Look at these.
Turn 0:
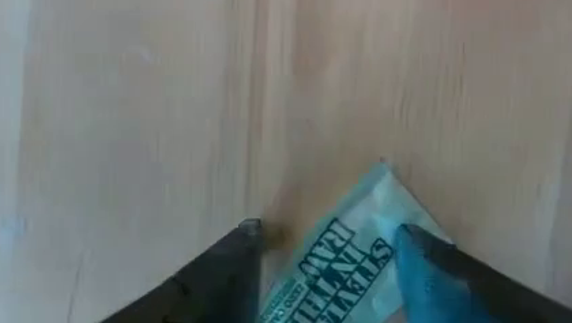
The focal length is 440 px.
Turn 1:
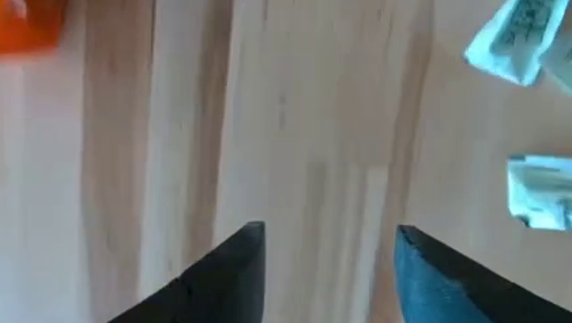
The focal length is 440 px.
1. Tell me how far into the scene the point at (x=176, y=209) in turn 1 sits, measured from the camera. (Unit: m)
0.247m.
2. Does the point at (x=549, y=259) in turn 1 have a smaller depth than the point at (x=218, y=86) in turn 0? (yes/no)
No.
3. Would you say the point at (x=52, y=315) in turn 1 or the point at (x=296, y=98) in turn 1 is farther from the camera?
The point at (x=52, y=315) in turn 1.
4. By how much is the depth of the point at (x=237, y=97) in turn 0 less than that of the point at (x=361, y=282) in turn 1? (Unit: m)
0.128m.
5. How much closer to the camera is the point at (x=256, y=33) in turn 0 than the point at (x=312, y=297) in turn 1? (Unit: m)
0.137m.
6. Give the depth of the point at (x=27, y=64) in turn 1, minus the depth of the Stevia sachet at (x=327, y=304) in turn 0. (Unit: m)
0.166m.
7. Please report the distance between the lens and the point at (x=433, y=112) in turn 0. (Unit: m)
0.095m.
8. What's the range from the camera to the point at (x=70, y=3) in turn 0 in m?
0.092m.
